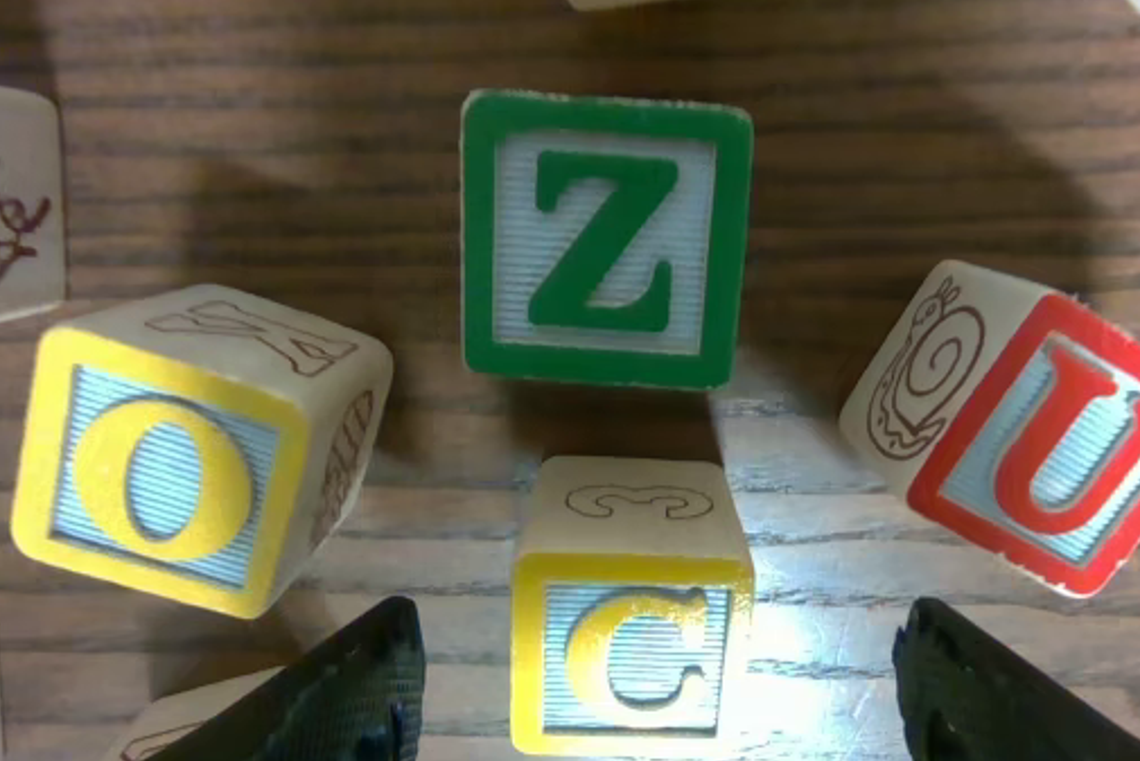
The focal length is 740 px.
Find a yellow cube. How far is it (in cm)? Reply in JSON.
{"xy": [633, 588], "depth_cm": 8.7}
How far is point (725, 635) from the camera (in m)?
0.090
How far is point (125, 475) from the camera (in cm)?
8.1
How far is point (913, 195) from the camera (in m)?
0.106
